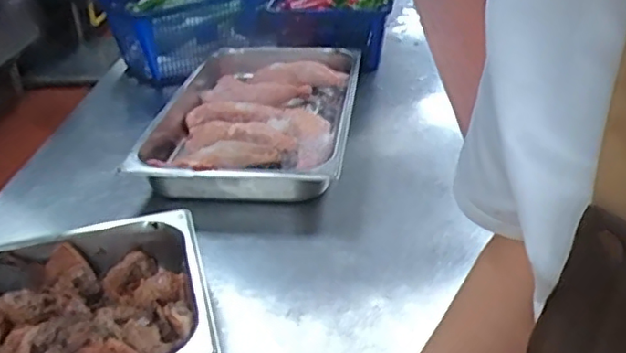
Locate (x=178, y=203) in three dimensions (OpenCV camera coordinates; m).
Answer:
(-0.198, 0.040, 0.879)

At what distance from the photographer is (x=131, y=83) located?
3.817ft

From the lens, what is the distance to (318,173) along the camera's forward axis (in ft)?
2.694

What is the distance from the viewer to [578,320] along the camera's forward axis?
0.813 ft

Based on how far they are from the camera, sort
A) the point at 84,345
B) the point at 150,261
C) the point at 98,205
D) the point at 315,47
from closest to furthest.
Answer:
the point at 84,345 → the point at 150,261 → the point at 98,205 → the point at 315,47

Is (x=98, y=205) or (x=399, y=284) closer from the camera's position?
(x=399, y=284)

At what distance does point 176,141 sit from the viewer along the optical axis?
102.5 centimetres

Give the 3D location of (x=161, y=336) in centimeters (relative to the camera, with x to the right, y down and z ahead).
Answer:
(-15.2, 16.1, 59.9)

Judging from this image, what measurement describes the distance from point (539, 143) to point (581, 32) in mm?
49

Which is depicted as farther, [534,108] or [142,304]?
[142,304]

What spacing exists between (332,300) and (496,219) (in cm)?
34.1

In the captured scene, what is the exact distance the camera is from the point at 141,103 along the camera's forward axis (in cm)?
118.8

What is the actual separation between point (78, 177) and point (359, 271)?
465 millimetres

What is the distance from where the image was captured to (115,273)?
703mm

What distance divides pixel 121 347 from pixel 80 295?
0.127 metres

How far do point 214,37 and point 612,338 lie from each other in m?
1.089

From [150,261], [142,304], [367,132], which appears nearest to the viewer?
[142,304]

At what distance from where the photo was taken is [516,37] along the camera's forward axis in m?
0.267

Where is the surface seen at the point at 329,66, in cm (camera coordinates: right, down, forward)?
(3.3, -21.8, 118.6)

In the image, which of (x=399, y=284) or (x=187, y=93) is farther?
(x=187, y=93)

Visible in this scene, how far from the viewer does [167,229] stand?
0.724m

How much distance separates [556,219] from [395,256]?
0.501 m

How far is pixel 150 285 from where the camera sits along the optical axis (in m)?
0.661
